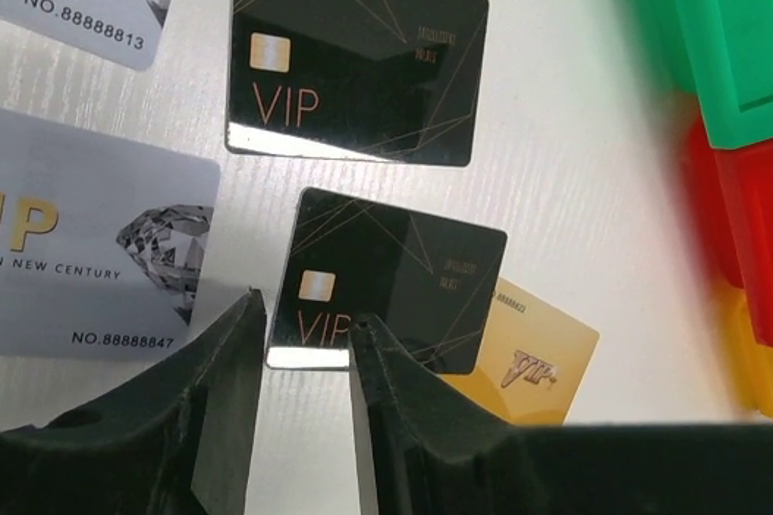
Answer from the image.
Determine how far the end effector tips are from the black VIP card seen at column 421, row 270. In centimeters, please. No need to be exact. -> About 6 centimeters straight-line.
